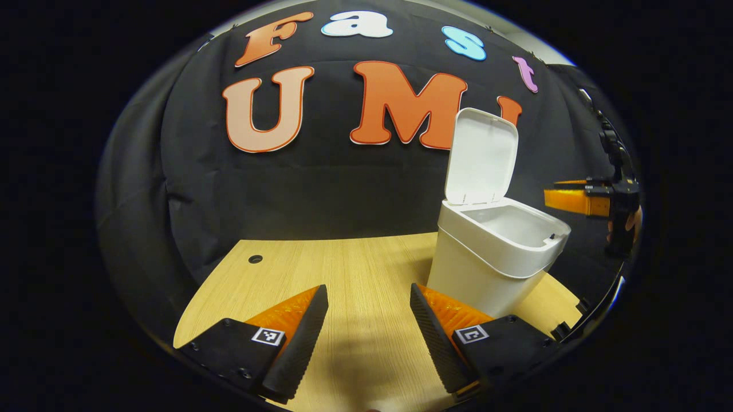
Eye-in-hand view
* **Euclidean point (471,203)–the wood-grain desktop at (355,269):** 37.8 cm
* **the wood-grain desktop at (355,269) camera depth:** 52.0 cm
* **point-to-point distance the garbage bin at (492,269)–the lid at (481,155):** 23.0 cm
